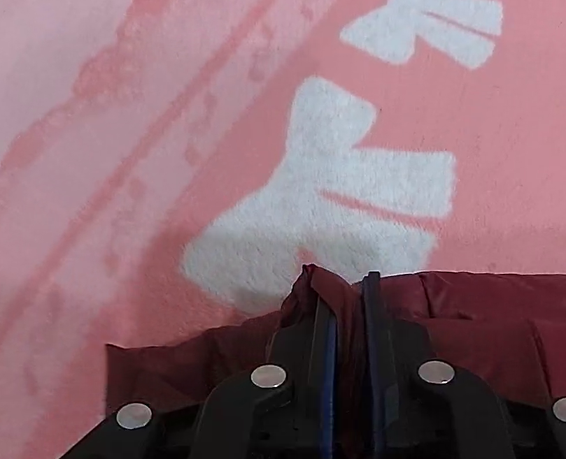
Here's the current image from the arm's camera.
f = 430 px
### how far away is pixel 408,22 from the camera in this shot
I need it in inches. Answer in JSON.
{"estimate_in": 9.1}

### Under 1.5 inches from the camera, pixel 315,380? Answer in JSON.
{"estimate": false}

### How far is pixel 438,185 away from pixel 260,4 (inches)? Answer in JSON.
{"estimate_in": 6.0}

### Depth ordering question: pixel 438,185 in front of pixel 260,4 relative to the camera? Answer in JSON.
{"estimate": true}

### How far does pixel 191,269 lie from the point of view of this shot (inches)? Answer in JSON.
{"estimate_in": 6.4}

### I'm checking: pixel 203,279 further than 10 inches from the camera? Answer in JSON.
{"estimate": false}

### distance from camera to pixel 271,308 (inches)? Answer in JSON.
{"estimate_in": 6.1}

